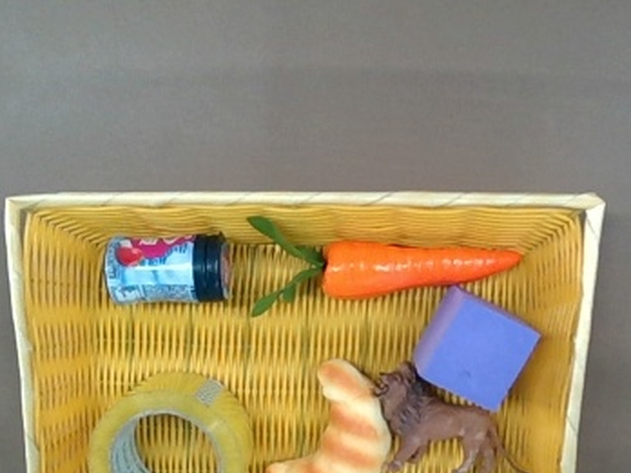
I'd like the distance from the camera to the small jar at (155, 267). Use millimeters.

I'd estimate 471 millimeters.

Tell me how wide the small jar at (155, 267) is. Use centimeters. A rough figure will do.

About 4 centimeters across.

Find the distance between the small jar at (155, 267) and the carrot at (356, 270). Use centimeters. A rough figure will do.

Best guess: 14 centimeters.

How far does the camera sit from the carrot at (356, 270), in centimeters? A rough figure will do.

49 centimeters or so.

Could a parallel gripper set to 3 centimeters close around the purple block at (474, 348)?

no

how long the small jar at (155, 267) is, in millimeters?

83 millimeters end to end.

